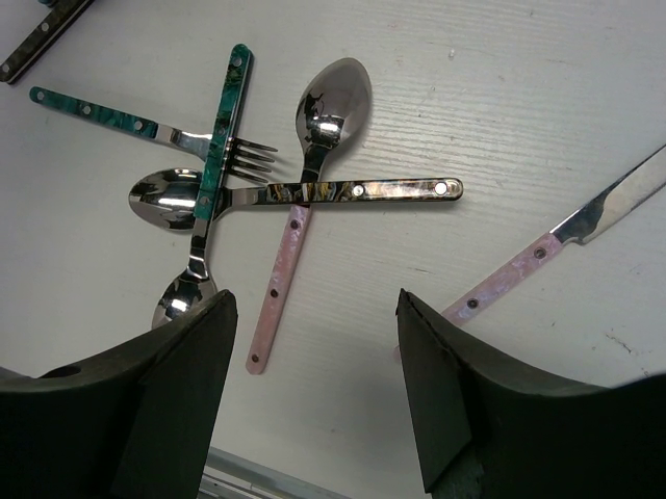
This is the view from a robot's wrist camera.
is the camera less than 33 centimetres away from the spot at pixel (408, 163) yes
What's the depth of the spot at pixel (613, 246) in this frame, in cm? 22.1
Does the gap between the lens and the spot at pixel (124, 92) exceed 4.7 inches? yes
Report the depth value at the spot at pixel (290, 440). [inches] 10.7
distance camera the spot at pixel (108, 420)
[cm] 6.5
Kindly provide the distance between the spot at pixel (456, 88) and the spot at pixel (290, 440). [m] 0.247
